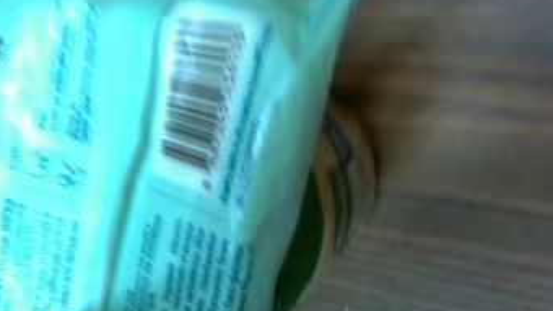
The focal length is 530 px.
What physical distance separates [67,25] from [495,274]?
0.143 metres

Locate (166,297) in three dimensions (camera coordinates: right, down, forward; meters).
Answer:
(-0.019, 0.024, 0.089)

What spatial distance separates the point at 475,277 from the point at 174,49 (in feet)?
0.422

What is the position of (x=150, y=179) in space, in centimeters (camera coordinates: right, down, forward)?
(-2.2, 0.4, 9.1)

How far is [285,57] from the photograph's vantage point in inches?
3.23

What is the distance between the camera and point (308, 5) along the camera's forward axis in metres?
0.088

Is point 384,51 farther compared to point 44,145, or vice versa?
point 384,51

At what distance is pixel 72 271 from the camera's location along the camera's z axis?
9.7 centimetres

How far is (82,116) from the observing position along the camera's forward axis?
0.310 feet

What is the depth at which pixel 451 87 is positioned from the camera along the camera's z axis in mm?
169

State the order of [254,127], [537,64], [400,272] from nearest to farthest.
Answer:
[254,127] → [537,64] → [400,272]

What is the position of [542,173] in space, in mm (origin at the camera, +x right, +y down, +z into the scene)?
(75, 5, 163)

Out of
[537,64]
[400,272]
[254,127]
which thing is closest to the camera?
[254,127]

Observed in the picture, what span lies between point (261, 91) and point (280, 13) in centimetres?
1.3

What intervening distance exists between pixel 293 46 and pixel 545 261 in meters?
0.122

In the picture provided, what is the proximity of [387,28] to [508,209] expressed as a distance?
2.58 inches

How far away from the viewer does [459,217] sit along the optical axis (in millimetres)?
173

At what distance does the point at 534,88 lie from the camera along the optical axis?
6.33 inches

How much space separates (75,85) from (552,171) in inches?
5.29

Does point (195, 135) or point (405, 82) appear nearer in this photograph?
point (195, 135)

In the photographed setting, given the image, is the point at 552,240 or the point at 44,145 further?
the point at 552,240

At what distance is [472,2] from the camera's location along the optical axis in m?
0.164

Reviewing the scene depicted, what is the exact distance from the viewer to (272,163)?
83mm
